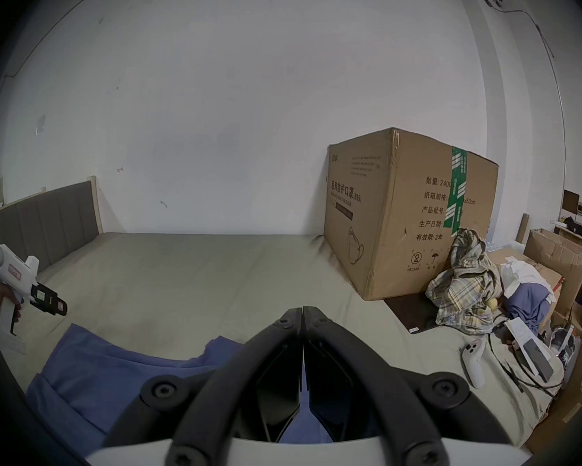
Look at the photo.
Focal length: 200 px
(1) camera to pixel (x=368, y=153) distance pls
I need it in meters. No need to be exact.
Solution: 0.54 m.
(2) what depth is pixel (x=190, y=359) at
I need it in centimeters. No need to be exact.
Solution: 33 cm.
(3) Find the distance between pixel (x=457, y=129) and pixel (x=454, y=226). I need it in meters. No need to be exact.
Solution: 1.06 m.
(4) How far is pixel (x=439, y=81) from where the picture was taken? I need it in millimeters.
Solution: 805 mm.
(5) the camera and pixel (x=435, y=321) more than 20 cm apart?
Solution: Yes.
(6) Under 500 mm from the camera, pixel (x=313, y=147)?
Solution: No.
